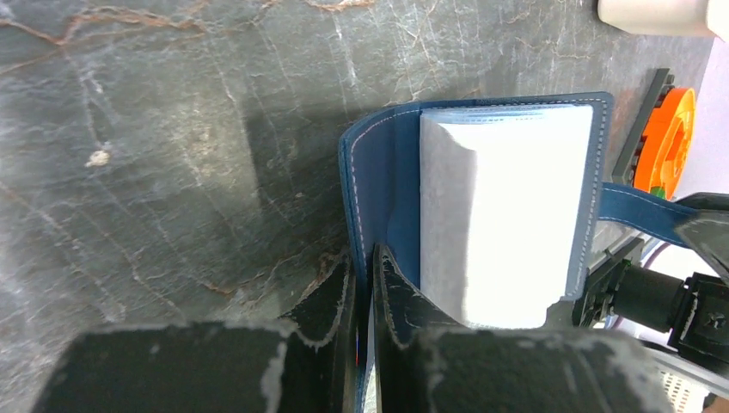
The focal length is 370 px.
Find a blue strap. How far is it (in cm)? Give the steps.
Location: (631, 206)
Edges: (640, 230), (652, 195)
Size in the image = sqrt((652 - 640)**2 + (230 - 195)**2) = 37 px
Actual size ~ 1.7 cm
Distance from the camera = focal length * actual size / size in the image = 370 * 1.7 / 37 = 17.0 cm
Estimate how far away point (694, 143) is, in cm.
59.1
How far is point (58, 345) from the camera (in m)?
0.094
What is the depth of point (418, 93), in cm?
15.6
